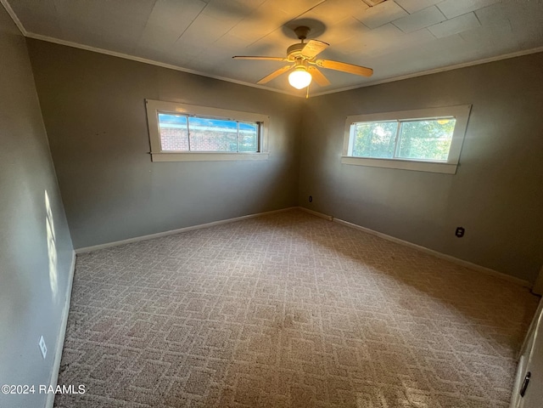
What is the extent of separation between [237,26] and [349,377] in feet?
9.44

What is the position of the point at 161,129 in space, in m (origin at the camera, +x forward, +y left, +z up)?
(3.19, 1.61, 1.09)

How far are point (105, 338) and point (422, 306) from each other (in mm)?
2747

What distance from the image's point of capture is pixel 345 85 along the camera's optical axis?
3672 mm

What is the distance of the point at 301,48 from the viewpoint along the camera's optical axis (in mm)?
1903

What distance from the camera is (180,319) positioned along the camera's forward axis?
1854 millimetres

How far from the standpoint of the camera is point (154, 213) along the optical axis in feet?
11.0

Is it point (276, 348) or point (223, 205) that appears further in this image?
point (223, 205)

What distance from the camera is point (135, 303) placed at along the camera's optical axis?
6.62ft

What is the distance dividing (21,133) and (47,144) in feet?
3.23

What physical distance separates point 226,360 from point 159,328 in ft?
2.11

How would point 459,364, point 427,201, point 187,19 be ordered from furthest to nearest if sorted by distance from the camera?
point 427,201 > point 187,19 > point 459,364

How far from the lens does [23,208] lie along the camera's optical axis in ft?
4.42

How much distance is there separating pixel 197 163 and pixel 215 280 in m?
2.00

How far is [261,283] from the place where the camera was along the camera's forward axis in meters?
2.38

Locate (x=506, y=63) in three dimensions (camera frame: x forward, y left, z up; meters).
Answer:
(2.34, -2.53, 1.51)

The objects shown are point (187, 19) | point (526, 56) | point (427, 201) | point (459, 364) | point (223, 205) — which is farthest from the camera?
point (223, 205)

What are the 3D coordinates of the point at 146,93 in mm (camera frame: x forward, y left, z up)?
(2951, 1693, 1498)

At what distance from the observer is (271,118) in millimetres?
4238

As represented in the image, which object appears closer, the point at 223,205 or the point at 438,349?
the point at 438,349

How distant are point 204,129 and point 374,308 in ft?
11.1

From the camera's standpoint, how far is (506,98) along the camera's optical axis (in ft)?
7.84
